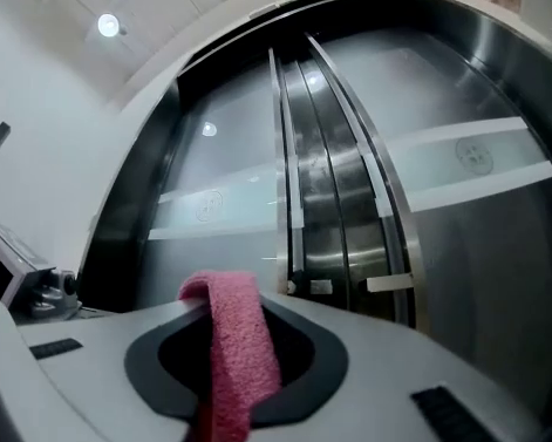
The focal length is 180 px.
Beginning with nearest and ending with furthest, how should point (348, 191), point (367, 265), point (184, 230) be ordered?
point (367, 265) < point (348, 191) < point (184, 230)

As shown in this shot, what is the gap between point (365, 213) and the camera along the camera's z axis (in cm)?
41.3

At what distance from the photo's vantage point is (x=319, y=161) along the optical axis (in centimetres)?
50.1

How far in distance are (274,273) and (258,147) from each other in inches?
18.03

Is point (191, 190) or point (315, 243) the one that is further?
point (191, 190)

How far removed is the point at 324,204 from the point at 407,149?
0.980 ft

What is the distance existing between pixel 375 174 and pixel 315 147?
19.3 centimetres

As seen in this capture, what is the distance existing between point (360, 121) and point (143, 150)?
3.376 ft

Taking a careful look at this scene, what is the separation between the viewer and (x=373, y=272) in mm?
364

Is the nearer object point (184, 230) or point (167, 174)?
point (184, 230)

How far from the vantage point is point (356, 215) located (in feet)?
1.371

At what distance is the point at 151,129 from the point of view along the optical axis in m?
0.808

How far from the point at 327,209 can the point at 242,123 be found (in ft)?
1.896

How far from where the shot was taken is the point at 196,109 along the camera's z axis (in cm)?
100.2

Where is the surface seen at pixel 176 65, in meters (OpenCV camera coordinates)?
(-1.749, -2.895, 2.198)

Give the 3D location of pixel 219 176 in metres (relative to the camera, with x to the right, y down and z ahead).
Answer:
(-0.219, -0.175, 0.653)

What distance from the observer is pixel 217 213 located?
23.14 inches

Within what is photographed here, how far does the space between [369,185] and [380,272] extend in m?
0.210

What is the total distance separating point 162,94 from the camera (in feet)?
2.908

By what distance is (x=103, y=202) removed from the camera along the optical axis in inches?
22.25

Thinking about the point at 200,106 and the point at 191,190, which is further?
the point at 200,106

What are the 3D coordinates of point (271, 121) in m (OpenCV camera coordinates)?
(-0.009, -0.409, 0.662)

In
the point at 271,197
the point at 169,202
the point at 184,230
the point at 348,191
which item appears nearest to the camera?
the point at 348,191
